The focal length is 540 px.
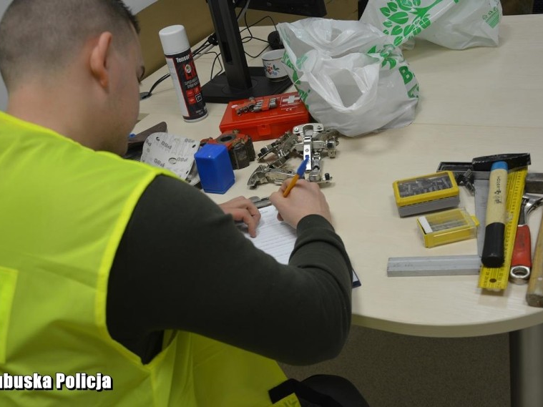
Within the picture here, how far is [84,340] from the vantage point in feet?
1.96

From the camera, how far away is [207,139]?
1242 millimetres

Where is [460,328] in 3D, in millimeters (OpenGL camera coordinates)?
(250, -166, -719)

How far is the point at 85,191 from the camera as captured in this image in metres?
0.58

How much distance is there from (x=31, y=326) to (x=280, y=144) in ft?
2.35

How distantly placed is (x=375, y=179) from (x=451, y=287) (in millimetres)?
313

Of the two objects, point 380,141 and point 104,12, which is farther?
point 380,141

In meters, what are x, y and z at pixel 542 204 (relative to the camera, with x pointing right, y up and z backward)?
(0.43, 0.00, -0.87)

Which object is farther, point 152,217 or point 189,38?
point 189,38

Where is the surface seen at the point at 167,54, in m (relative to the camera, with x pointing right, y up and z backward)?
(-0.25, 0.36, -1.31)

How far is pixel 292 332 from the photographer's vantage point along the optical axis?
0.65 metres

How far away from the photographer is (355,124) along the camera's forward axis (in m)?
1.17

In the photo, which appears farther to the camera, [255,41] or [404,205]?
[255,41]

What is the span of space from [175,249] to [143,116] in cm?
104

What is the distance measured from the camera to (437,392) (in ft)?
5.02

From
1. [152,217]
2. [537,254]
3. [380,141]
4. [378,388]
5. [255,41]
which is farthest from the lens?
[255,41]

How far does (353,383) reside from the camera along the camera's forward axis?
5.30 feet

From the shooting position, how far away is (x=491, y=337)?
1.63m

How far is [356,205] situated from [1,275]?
0.59m

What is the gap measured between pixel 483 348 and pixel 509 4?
151 cm

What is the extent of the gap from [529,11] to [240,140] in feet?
5.74

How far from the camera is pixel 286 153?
3.81ft

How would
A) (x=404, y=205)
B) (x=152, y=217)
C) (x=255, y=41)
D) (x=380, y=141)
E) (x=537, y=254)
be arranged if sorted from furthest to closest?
(x=255, y=41) → (x=380, y=141) → (x=404, y=205) → (x=537, y=254) → (x=152, y=217)
